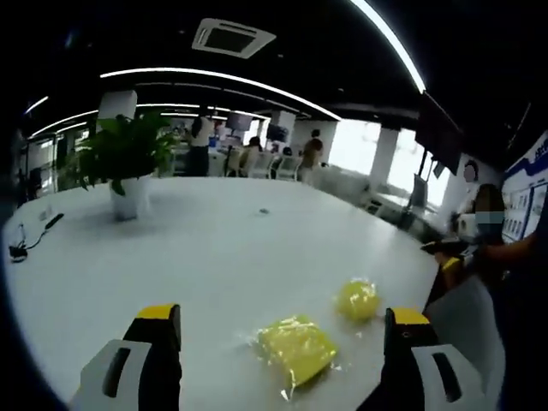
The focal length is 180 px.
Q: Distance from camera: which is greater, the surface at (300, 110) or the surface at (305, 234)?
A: The surface at (300, 110).
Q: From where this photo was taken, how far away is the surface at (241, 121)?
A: 3014 millimeters.
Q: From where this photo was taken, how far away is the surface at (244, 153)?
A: 2824 millimeters.
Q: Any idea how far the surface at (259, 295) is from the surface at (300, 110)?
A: 6388 millimeters.
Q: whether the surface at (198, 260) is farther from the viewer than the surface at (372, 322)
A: Yes.
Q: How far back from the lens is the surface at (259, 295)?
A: 292 millimeters.
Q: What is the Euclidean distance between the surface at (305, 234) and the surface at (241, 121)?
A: 3265 millimeters.
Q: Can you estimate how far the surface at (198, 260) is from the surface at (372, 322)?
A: 360 millimeters.
